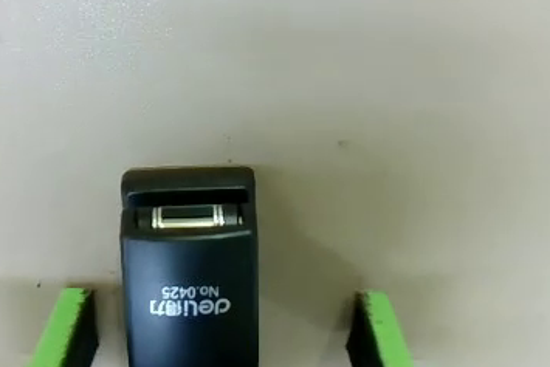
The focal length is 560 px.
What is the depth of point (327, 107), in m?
0.136
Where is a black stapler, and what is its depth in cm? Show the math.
Location: (191, 284)
Opposite edges: (124, 330), (257, 330)
Size in pixels = 257 - 124 = 133 px
True size ≈ 2.8 cm
Distance = focal length * true size / size in pixels = 560 * 2.8 / 133 = 11.8 cm
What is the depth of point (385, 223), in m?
0.147
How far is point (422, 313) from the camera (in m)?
0.157
